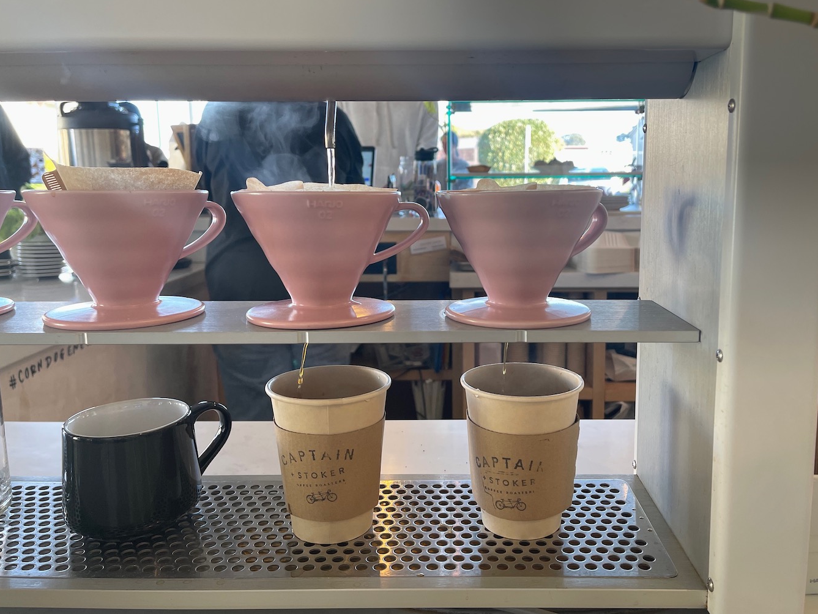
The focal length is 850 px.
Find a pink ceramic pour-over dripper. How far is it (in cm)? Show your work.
Position in the image: (123, 251)
Edges: (61, 253), (215, 237)
Size in pixels = √((215 − 61)² + (253 − 237)²) = 155 px
Actual size ≈ 10.2 cm
Depth = focal length × actual size ÷ size in pixels = 850 × 10.2 ÷ 155 = 55.9 cm
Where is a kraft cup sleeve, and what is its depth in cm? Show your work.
Position in the image: (522, 472)
Edges: (471, 468), (575, 475)
Size in pixels = √((575 − 471)² + (475 − 468)²) = 104 px
Actual size ≈ 7.2 cm
Depth = focal length × actual size ÷ size in pixels = 850 × 7.2 ÷ 104 = 58.8 cm
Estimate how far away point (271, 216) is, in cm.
54.9
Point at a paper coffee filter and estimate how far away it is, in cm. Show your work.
Position in the image: (128, 179)
Edges: (60, 177), (199, 179)
Size in pixels = √((199 − 60)² + (179 − 177)²) = 139 px
Actual size ≈ 9.2 cm
Depth = focal length × actual size ÷ size in pixels = 850 × 9.2 ÷ 139 = 56.3 cm
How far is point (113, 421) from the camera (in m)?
0.660
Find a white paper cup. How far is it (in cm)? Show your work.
Position in the image: (329, 417)
Edges: (329, 365), (329, 543)
Size in pixels = 543 − 365 = 178 px
Actual size ≈ 12.6 cm
Depth = focal length × actual size ÷ size in pixels = 850 × 12.6 ÷ 178 = 60.2 cm
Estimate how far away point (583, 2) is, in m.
0.494
